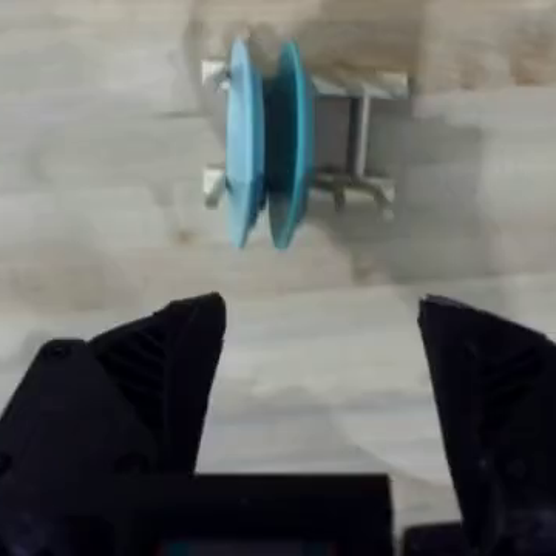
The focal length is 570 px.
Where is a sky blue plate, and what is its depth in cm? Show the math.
Location: (244, 102)
Edge pixels: (245, 40), (245, 244)
Apparent span = 244 - 40 = 204 px
Actual span: about 9.9 cm
Depth = focal length * actual span / apparent span = 570 * 9.9 / 204 = 27.7 cm
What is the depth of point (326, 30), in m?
0.349
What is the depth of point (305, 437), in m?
0.469
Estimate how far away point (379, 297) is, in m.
0.422
